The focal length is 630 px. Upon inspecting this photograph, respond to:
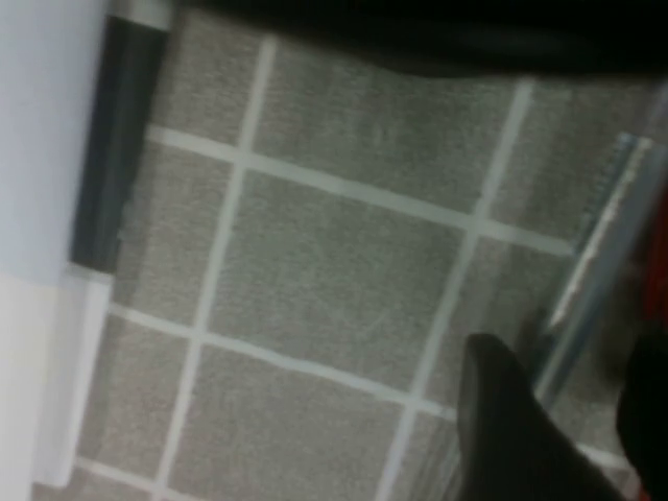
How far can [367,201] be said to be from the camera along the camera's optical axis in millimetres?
135

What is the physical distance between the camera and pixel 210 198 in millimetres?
139

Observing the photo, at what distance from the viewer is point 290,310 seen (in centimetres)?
14.3

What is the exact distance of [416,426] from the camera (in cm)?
14.5

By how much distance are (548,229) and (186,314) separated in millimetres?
83

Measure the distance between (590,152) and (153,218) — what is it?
0.093 m

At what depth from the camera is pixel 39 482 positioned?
0.535 feet

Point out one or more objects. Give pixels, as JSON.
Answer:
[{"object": "pen", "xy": [594, 273]}]

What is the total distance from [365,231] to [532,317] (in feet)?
0.131

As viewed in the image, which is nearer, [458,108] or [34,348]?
[458,108]

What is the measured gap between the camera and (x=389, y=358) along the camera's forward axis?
143mm

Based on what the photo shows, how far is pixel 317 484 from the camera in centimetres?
15.4

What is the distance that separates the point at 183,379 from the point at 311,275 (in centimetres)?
4.2

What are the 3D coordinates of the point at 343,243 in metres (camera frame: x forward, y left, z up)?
(0.138, -0.004, 0.003)

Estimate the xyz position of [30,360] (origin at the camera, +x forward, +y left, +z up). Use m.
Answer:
(0.154, 0.072, -0.025)

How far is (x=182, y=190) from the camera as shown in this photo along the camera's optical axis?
14.0 cm
